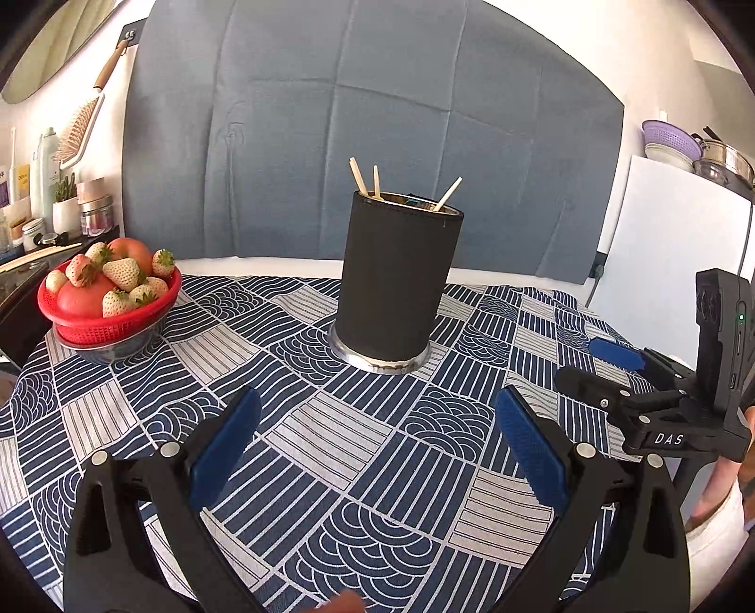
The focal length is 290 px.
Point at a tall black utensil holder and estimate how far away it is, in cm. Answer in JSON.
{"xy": [399, 245], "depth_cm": 23.2}
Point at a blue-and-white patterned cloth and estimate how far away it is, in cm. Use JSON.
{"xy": [389, 488], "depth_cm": 17.3}
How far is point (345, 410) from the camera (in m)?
0.23
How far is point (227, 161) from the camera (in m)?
0.38
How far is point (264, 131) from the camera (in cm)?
37.2
